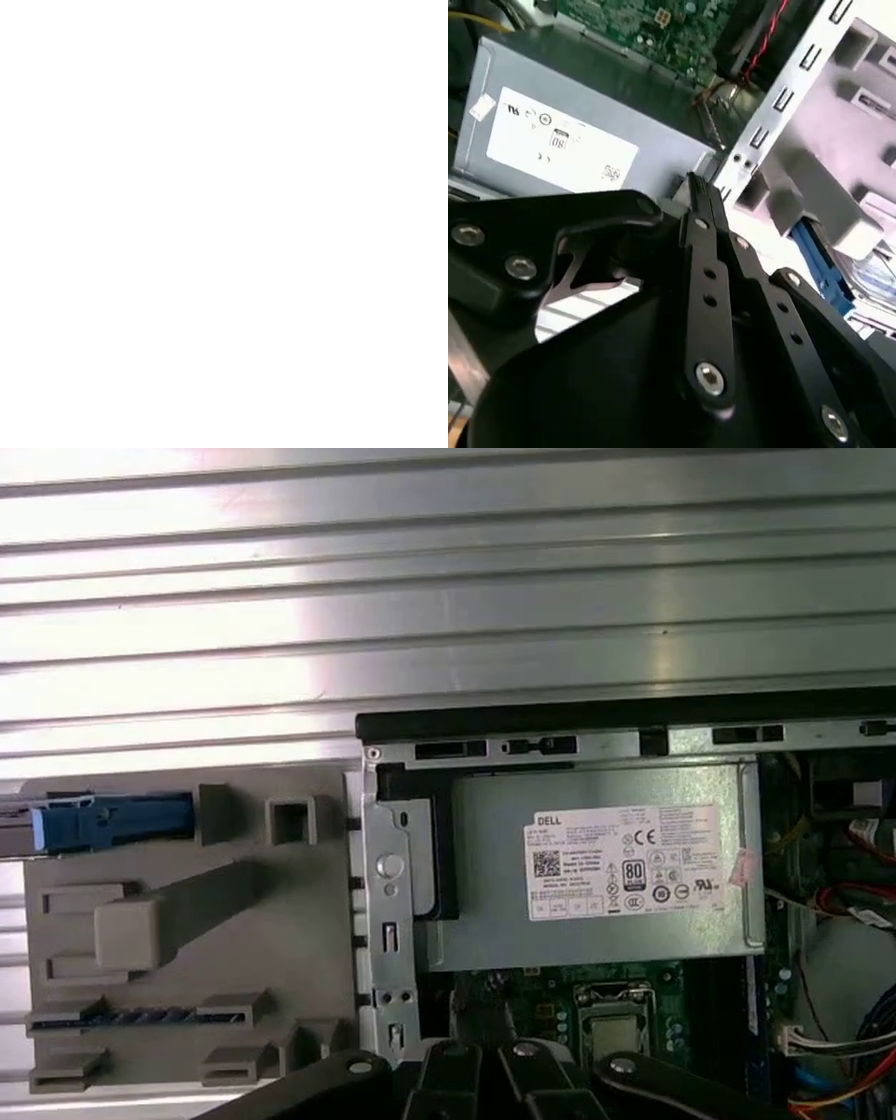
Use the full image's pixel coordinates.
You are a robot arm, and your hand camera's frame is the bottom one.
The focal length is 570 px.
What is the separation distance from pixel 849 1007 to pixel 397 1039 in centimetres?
33.2

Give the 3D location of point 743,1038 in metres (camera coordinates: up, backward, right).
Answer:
(-0.159, -0.348, 0.185)

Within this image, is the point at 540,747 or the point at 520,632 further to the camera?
the point at 520,632

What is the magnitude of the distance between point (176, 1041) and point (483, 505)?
1.351ft

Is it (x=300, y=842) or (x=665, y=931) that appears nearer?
(x=665, y=931)

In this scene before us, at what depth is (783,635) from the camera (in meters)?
0.376

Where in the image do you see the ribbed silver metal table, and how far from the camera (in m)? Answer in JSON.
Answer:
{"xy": [418, 629], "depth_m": 0.377}

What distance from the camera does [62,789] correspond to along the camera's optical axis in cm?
37.1

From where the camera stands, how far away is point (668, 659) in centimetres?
37.7

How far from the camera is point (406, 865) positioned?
207mm

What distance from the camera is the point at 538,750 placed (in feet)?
0.690

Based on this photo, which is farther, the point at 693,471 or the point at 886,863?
the point at 693,471

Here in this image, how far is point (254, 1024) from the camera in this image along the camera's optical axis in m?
0.350

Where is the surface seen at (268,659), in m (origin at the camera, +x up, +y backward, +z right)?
(0.083, -0.378, -0.120)

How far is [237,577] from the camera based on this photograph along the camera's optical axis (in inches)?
14.87

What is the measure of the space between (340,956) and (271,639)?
0.217m

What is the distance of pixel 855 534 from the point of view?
0.375m

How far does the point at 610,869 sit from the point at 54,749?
1.221 feet
